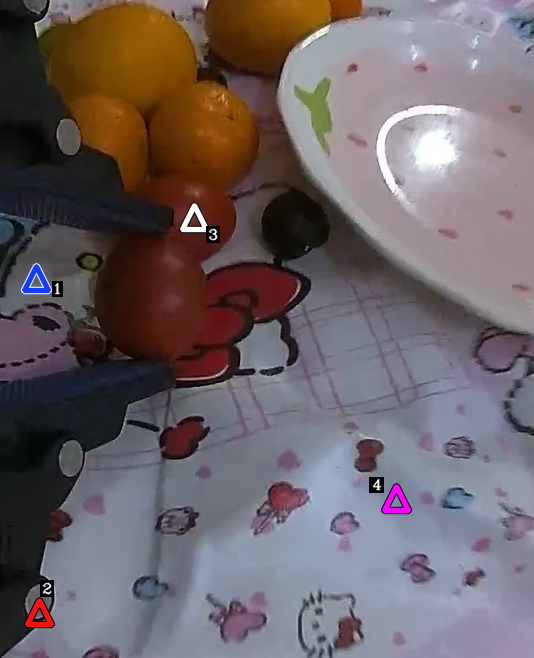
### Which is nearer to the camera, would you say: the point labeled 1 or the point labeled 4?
The point labeled 4.

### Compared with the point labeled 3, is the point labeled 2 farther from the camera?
Nope.

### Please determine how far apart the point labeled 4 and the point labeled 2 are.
Approximately 9.1 centimetres.

